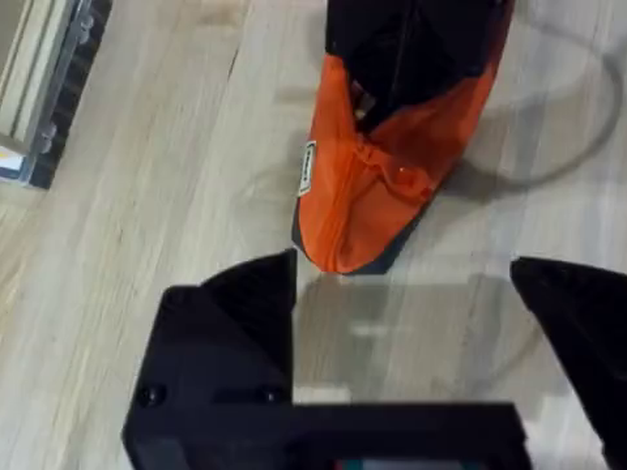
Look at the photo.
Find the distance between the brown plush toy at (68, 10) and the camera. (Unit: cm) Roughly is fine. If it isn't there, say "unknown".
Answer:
unknown
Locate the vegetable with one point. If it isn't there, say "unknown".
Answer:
unknown
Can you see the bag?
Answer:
yep
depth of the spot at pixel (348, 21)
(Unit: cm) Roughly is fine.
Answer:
I'd estimate 25 cm.
